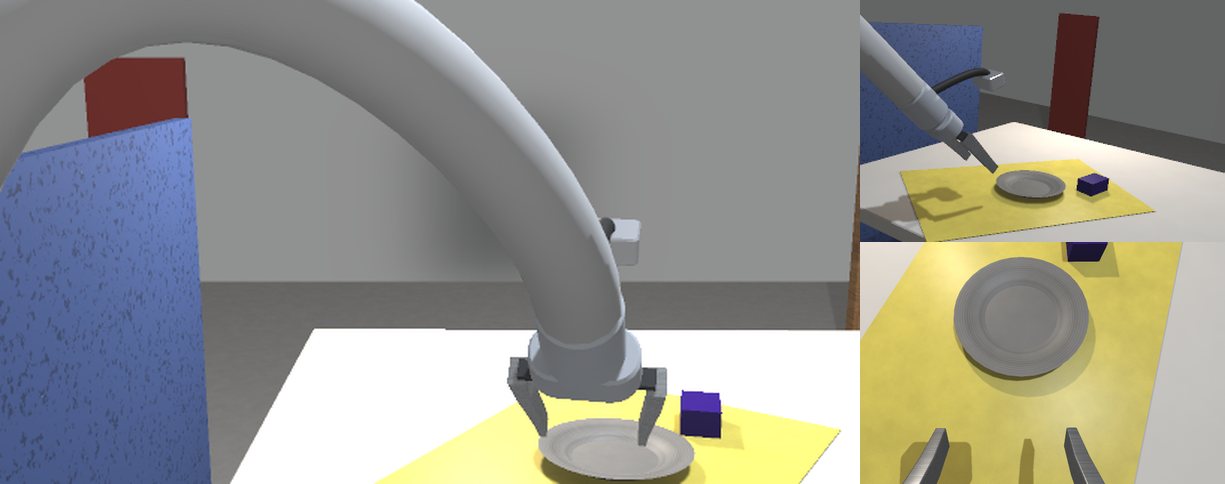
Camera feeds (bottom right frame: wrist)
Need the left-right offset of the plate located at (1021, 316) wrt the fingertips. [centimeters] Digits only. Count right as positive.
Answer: +1.2
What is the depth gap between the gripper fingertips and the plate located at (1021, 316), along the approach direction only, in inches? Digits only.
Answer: 5.6
